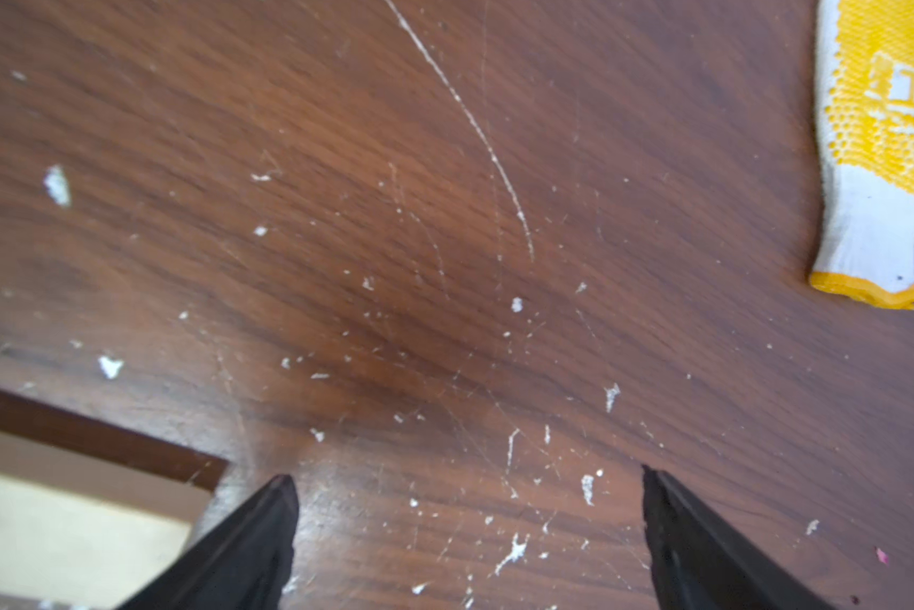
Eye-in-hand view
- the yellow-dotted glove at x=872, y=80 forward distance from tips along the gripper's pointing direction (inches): 5.2
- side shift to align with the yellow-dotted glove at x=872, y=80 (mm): 193 right
